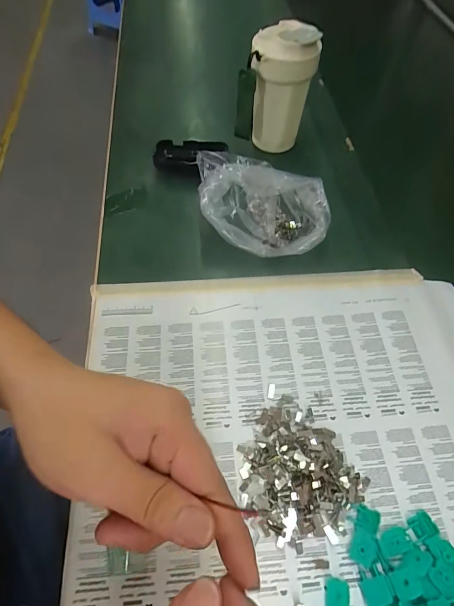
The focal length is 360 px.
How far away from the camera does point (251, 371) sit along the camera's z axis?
0.381 m

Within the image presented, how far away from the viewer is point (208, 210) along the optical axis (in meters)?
0.430

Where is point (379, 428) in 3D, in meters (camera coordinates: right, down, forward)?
(0.150, 0.123, 0.354)

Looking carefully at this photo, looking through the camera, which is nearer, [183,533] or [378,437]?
[183,533]

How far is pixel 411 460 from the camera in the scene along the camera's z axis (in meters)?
0.337

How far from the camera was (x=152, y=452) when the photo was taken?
0.558ft

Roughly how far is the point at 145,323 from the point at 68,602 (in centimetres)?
24.5

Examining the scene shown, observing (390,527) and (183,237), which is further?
(183,237)

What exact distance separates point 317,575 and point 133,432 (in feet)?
0.759

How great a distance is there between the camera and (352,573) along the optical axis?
291mm

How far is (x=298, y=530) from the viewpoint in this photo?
304 mm

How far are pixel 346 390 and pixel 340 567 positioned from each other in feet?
0.495

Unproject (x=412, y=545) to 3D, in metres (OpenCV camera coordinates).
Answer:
(0.153, 0.199, 0.296)

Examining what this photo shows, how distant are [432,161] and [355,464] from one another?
127.0cm

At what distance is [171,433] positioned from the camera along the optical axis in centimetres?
17.1

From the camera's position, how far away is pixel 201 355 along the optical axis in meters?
0.387

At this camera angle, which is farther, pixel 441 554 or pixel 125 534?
pixel 441 554

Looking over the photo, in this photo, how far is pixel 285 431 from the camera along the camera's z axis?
0.343 metres

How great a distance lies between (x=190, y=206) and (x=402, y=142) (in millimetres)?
1019

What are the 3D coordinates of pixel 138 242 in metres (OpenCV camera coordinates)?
(-0.126, -0.087, 0.516)

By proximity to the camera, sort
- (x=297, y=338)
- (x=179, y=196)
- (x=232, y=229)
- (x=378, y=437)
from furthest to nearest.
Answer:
(x=179, y=196) → (x=232, y=229) → (x=297, y=338) → (x=378, y=437)

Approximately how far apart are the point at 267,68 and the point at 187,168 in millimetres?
167

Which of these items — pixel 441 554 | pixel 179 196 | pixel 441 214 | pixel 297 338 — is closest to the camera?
pixel 441 554
